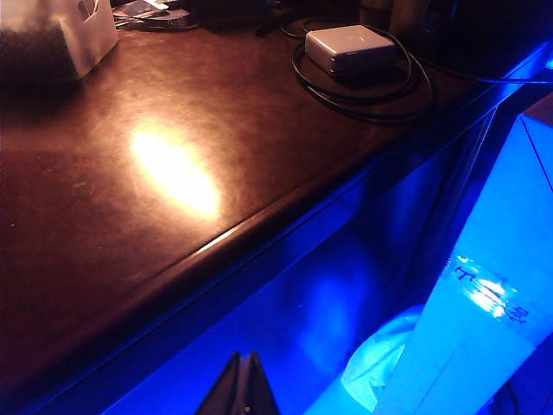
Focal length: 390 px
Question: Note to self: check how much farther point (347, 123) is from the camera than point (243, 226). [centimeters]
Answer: 10.6 centimeters.

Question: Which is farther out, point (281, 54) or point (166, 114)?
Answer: Point (281, 54).

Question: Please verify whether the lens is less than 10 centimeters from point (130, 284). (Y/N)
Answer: N.

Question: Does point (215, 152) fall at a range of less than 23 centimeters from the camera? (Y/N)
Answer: N.

